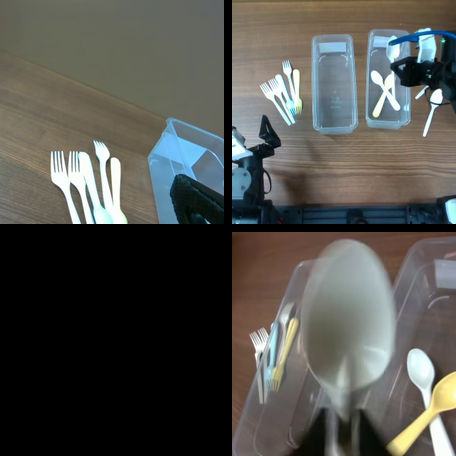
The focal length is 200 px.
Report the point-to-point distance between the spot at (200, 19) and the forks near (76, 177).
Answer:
~0.469 meters
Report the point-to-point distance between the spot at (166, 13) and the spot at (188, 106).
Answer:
~0.269 meters
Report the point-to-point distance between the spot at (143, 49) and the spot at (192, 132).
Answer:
~0.258 meters
